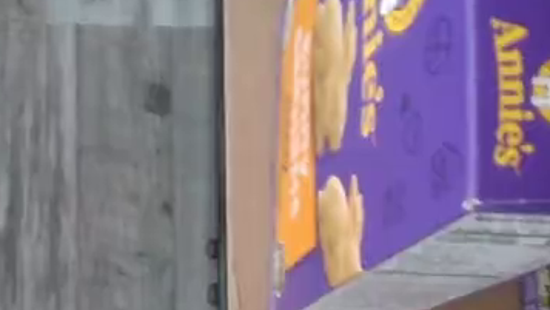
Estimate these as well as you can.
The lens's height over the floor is 442mm.
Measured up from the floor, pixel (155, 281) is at 0mm.
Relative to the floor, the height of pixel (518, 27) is 269mm.
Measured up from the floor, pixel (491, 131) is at 269mm.
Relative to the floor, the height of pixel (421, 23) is 246mm.
